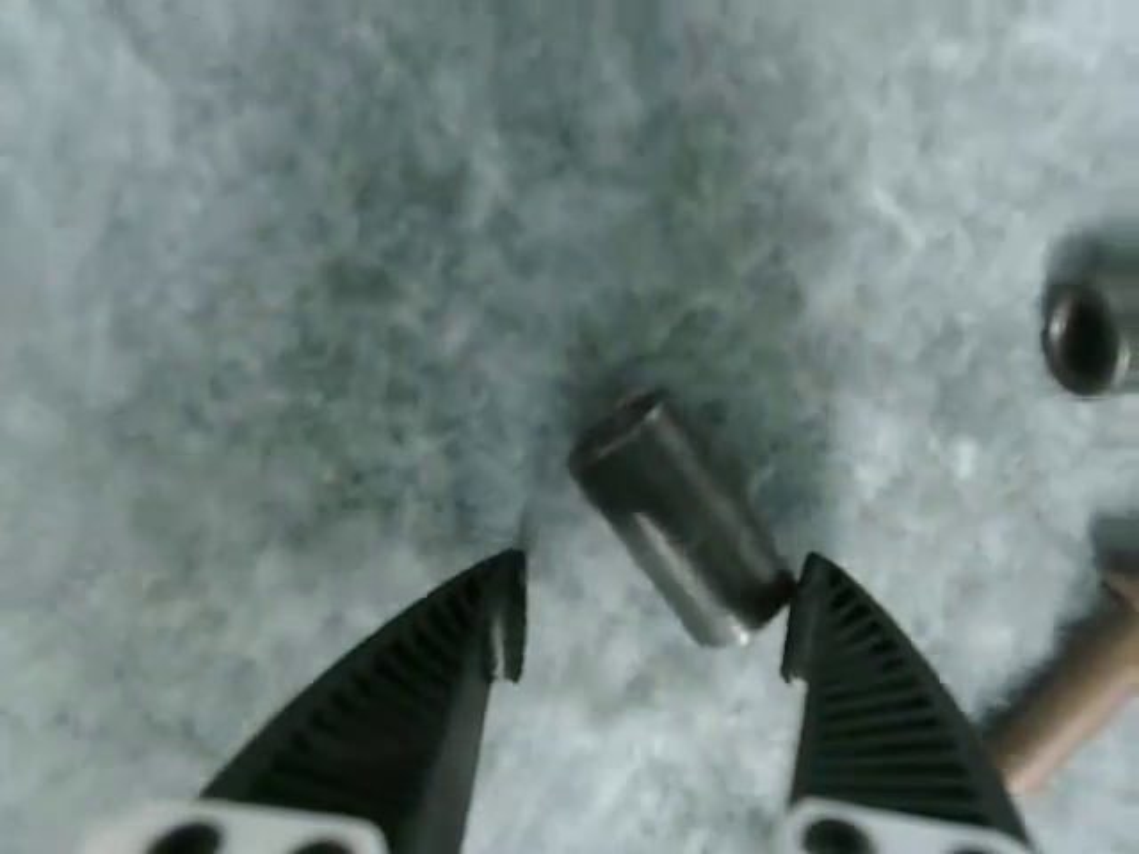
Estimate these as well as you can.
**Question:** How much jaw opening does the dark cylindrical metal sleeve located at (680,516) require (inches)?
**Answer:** about 0.7 inches

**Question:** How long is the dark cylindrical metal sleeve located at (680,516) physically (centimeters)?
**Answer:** about 3.9 centimeters

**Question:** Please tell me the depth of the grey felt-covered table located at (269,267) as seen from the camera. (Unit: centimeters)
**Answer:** about 11.8 centimeters

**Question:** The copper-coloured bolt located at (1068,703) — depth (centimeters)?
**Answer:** about 13.3 centimeters

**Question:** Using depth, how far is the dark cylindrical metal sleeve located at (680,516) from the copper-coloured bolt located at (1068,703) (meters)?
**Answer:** about 0.076 meters

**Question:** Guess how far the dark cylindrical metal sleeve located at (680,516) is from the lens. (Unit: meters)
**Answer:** about 0.114 meters

